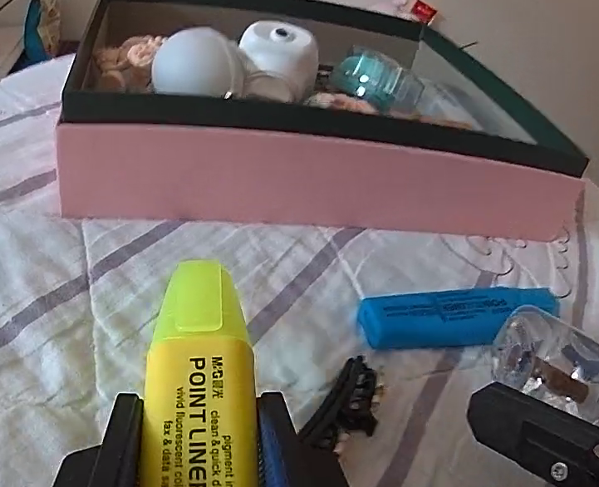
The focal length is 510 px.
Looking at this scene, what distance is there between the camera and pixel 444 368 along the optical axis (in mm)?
192

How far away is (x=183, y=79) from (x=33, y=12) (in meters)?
1.082

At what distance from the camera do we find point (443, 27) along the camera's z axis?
150.3cm

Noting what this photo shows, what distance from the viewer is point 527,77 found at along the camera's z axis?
1683 millimetres

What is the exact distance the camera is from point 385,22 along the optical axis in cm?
42.8

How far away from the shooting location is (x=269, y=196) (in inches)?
9.05

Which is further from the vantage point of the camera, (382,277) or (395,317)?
(382,277)

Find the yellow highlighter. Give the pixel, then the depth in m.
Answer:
[198, 463], 0.094 m

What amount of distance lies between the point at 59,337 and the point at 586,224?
0.340 m

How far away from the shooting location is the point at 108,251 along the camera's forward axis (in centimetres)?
19.6

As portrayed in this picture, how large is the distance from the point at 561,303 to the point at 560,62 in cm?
180.6

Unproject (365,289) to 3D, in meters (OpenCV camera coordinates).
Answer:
(0.028, 0.019, 0.217)

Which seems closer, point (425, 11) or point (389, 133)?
point (389, 133)

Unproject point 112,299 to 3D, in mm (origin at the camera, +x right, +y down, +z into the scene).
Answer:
(-67, 20, 176)

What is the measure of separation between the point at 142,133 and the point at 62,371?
0.326 ft

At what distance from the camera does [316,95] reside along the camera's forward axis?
30.5 centimetres

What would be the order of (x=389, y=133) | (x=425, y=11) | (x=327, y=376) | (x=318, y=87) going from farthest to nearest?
(x=425, y=11) → (x=318, y=87) → (x=389, y=133) → (x=327, y=376)

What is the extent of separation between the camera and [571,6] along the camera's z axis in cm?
152.9
